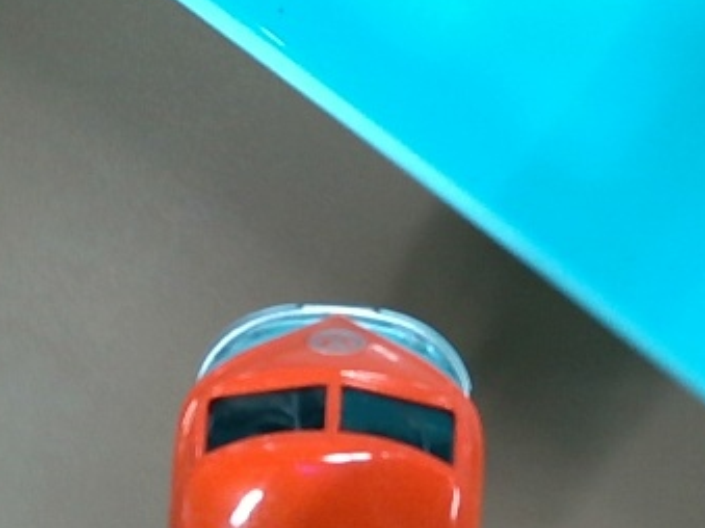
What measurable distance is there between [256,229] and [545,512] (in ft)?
0.48

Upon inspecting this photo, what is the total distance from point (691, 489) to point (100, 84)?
0.25 m

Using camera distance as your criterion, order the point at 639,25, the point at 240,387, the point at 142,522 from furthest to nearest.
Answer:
1. the point at 142,522
2. the point at 639,25
3. the point at 240,387

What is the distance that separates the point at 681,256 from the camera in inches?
10.88

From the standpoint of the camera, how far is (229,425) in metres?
0.11

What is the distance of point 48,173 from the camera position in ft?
0.91

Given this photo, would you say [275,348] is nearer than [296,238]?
Yes

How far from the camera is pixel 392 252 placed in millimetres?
277

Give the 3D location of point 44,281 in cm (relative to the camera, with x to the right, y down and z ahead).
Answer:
(-10.6, 0.6, 28.0)

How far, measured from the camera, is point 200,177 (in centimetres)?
27.6

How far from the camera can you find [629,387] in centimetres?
28.2

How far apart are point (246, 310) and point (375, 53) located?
97 mm

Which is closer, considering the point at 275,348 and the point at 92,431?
the point at 275,348

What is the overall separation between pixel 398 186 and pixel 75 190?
0.359 ft

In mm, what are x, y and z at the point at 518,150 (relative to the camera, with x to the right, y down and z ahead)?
(56, -38, 273)

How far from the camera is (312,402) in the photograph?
11.4cm

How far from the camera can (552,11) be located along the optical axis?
0.880 ft
